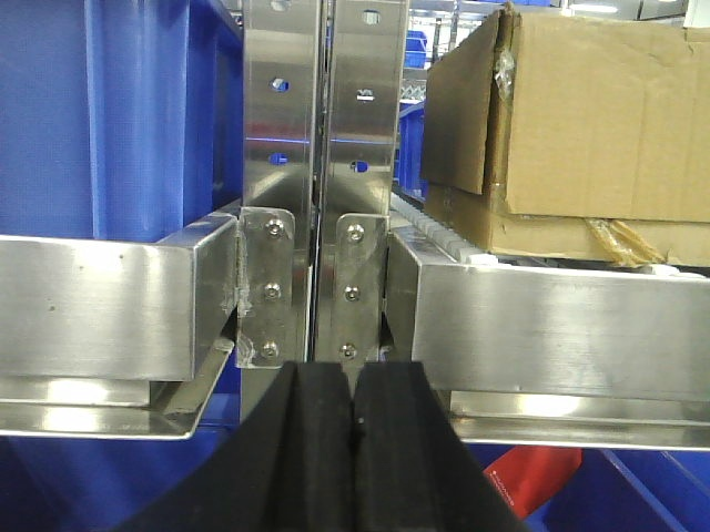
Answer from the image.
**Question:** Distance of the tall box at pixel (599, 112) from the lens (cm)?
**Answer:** 42.0 cm

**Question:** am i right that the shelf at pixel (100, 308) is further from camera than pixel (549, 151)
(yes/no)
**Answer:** No

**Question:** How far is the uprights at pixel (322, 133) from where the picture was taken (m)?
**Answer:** 0.376 m

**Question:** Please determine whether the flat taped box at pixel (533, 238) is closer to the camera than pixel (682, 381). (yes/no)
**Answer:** No

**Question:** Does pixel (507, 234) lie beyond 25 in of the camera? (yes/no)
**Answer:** No

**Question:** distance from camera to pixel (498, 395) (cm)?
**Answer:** 31.4 cm

